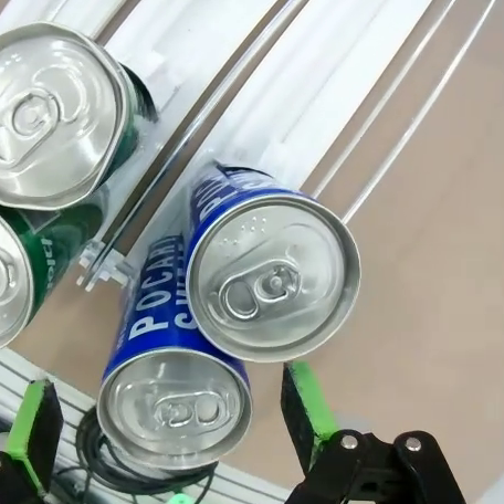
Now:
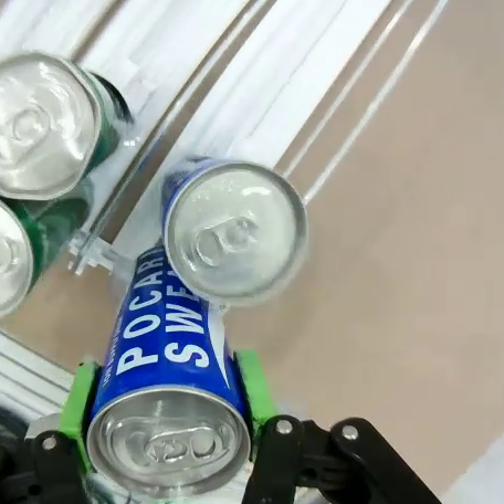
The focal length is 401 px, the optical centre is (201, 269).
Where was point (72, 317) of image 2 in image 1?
[79, 335]
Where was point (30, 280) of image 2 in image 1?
[31, 307]
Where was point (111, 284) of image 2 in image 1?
[122, 296]
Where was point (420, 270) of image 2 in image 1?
[454, 292]
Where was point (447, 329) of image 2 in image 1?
[475, 354]
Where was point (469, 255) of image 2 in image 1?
[502, 277]
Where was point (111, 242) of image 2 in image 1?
[125, 254]
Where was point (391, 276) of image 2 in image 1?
[425, 298]
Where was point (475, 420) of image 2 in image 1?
[495, 445]
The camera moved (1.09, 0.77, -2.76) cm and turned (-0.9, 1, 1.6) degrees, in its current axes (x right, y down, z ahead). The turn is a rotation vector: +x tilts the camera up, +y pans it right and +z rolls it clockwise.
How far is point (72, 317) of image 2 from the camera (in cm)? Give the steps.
In image 1: (79, 335)
Lens distortion: too large to triangulate
Depth ≈ 29.8 cm
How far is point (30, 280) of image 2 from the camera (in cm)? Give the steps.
In image 1: (31, 307)
Lens distortion: too large to triangulate
Depth ≈ 13.9 cm
